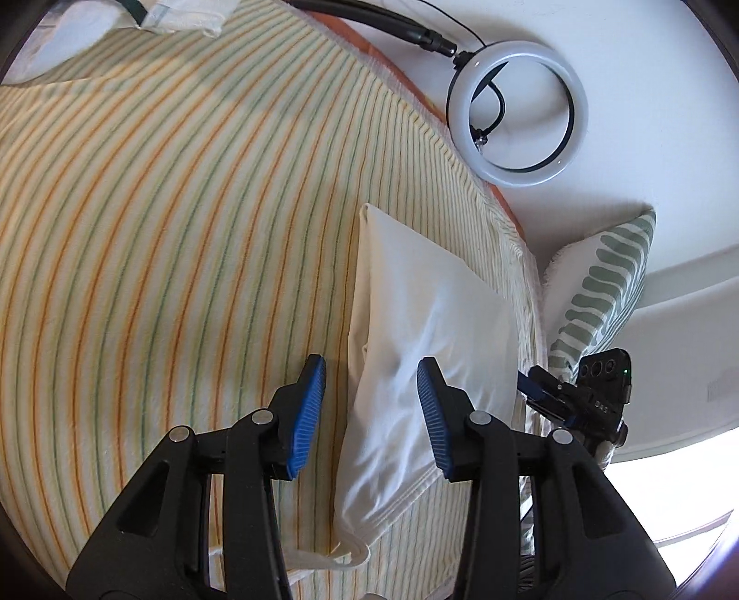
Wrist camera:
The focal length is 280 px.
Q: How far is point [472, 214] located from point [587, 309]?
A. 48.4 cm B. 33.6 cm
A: A.
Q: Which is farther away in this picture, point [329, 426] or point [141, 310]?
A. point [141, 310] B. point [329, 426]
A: B.
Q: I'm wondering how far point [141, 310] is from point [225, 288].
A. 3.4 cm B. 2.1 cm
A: A.
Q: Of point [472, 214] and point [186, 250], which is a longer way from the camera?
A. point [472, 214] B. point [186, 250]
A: A.
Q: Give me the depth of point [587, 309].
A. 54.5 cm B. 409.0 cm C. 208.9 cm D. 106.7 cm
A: A.
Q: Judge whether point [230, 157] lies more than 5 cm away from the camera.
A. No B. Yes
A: B.
